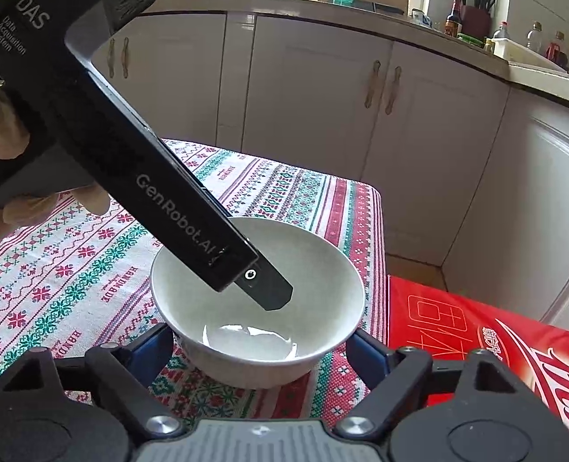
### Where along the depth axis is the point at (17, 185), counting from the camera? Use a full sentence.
The distance from the camera to the point at (17, 185) is 9.7 centimeters.

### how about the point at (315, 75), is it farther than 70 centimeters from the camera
yes

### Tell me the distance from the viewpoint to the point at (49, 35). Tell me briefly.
The point at (49, 35) is at a depth of 6.8 centimeters.

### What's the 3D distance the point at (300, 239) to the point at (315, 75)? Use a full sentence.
The segment joining the point at (300, 239) and the point at (315, 75) has a length of 80.2 centimeters.

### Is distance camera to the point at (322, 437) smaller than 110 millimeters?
yes

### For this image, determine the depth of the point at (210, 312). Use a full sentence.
The point at (210, 312) lies at roughly 17.3 centimeters from the camera.

